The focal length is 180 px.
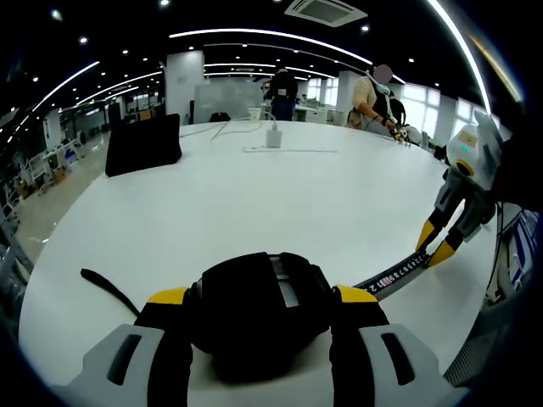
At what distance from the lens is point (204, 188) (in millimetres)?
304

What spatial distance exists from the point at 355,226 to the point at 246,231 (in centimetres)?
15.5

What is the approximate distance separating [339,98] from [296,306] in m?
6.662

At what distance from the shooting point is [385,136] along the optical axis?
1151 mm

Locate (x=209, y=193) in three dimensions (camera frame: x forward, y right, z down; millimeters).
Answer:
(291, -99, -23)

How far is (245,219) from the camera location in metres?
0.243

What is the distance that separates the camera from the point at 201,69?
3.327 meters

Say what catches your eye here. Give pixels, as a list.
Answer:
- black tape measure case [254,331]

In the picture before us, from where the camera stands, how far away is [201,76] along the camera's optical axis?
3433mm

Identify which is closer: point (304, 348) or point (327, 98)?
point (304, 348)

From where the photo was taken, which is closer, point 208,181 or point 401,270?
point 401,270

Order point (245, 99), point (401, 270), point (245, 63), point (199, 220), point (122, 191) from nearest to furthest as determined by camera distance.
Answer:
point (401, 270), point (199, 220), point (122, 191), point (245, 99), point (245, 63)

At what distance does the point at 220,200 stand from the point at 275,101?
2.702m

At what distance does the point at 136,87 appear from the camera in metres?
3.315

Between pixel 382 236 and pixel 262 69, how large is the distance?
6615 mm

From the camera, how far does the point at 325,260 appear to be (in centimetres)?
19.0

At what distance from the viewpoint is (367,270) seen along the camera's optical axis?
177 mm

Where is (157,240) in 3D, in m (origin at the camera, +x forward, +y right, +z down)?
(0.195, -0.140, 0.042)
